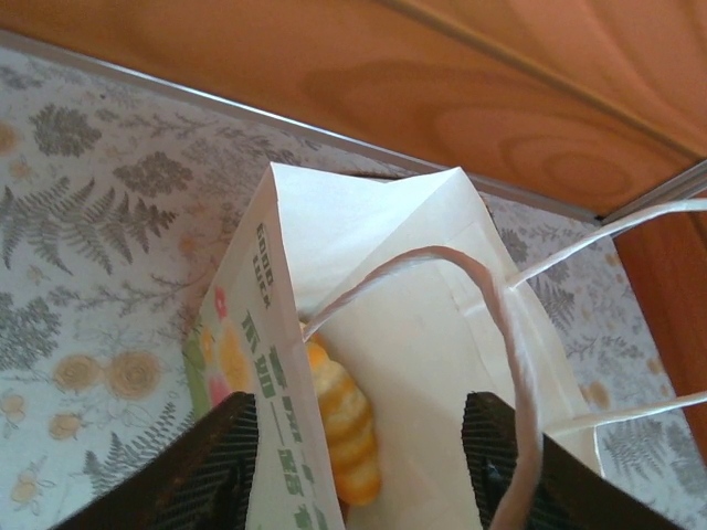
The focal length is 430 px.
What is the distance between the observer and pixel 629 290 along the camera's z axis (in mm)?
790

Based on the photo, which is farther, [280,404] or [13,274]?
[13,274]

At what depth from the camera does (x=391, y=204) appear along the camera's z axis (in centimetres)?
23.3

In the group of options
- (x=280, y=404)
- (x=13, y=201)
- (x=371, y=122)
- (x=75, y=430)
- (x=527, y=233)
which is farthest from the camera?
(x=527, y=233)

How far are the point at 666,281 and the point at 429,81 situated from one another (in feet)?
1.983

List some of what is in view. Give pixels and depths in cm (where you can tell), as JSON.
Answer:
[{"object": "cord handles", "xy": [497, 320]}, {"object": "croissant", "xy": [345, 424], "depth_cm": 30.7}]

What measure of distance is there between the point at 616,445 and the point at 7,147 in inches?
31.21

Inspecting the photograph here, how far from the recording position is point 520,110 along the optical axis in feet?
2.069

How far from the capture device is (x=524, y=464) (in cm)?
6.3

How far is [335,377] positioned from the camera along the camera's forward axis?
31.5 cm

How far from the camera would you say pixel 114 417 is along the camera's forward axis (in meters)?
0.333

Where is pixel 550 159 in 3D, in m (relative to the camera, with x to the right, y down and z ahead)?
(0.336, -0.178, 0.733)

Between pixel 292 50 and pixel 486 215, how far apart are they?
1.282 feet

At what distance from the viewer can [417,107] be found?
1.988 feet

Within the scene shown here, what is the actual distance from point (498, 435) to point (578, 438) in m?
0.160

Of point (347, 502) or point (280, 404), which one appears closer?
point (280, 404)

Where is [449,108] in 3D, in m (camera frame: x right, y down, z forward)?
(0.136, -0.222, 0.614)

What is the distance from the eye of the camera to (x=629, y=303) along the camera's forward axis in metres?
0.772
